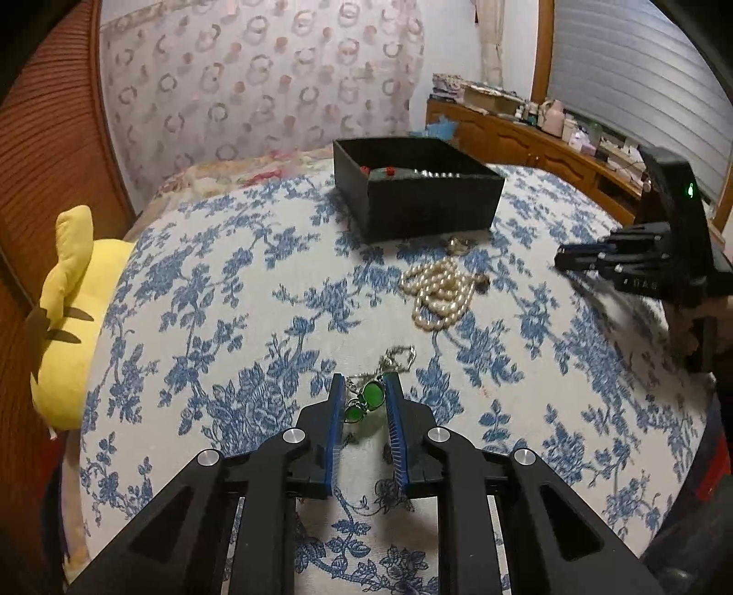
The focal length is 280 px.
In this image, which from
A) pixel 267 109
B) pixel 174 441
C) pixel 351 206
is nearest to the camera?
pixel 174 441

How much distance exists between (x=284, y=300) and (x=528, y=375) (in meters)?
0.164

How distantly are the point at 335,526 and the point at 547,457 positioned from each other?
11.3 cm

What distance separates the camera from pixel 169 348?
15.4 cm

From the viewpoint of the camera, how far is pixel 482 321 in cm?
17.5

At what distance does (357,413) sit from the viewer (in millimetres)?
127

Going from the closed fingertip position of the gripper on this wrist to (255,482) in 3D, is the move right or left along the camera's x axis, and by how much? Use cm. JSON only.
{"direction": "left", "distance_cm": 2.7}

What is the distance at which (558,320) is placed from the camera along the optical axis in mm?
176

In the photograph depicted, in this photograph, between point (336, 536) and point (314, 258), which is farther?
point (314, 258)

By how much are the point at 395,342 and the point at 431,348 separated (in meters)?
0.022

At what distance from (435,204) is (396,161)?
11.9cm

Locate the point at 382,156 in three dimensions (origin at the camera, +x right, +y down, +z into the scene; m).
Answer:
(0.019, -0.175, 0.283)

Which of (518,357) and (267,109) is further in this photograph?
(267,109)

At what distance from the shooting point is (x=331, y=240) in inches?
9.02

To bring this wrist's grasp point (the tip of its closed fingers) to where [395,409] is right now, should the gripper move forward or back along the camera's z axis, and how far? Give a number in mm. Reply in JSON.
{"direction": "back", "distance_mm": 38}

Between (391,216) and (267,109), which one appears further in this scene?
(267,109)

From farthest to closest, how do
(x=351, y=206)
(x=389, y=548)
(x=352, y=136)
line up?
1. (x=352, y=136)
2. (x=351, y=206)
3. (x=389, y=548)

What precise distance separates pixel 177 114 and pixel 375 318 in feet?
7.067

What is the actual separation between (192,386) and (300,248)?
0.136 m

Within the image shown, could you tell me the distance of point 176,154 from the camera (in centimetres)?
143.8

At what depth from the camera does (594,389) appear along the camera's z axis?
13.7 cm

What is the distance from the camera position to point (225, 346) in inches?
6.21

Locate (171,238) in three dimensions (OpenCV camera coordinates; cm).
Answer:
(-20.9, -7.8, 24.2)

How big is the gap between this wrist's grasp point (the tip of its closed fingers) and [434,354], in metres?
0.049

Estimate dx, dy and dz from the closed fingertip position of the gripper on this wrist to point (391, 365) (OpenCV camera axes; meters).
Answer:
(0.014, -0.005, 0.023)

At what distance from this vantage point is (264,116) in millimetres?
1536

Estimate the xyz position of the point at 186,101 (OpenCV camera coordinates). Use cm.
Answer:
(-121.5, -141.8, 120.3)
